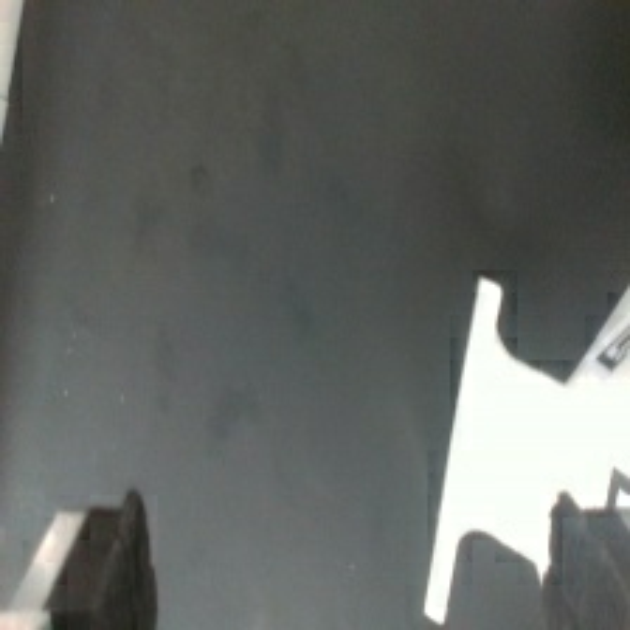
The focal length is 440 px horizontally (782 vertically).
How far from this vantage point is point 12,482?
0.627ft

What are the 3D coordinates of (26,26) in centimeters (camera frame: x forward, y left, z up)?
(17.8, 11.7, 6.4)

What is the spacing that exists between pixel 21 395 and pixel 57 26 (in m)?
0.087

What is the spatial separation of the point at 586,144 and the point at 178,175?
158mm

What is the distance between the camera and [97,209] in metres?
0.182

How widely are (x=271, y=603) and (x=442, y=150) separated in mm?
126

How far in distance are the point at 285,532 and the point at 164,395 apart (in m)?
0.060

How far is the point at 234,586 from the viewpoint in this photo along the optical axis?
18.9 cm

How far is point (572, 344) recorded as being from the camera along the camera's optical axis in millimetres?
173

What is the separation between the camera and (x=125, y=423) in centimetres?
18.7

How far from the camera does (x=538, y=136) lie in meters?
0.170

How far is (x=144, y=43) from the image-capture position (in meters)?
0.177

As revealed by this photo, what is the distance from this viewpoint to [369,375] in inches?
7.08

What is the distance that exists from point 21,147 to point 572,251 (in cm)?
22.0

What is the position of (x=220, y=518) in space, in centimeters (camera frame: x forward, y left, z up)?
(18.7, 4.2, -5.0)

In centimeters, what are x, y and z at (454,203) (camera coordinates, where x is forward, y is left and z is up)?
(17.4, -5.3, 2.3)

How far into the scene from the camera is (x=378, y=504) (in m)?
0.183

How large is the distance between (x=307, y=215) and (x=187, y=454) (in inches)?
2.98
